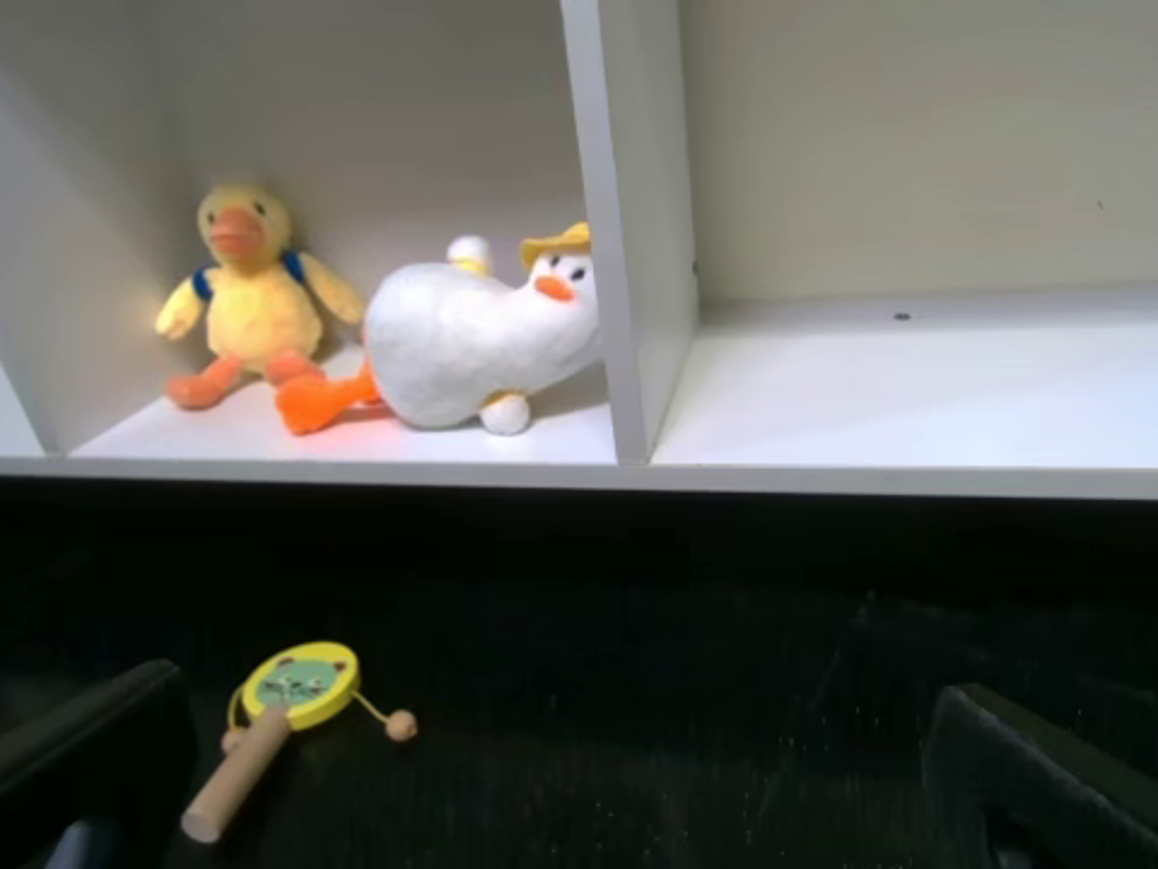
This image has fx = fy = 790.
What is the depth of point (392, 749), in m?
0.325
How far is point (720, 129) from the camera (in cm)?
44.3
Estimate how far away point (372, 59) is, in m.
0.449
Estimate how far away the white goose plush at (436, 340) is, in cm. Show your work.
Real span ≈ 7.6 cm
Edge pixels: (428, 263), (446, 426)
Span in the image = √((446 - 428)² + (426 - 263)²) = 164 px
Distance = focal length × real span / span in the image = 790 × 7.6 / 164 = 36.6 cm
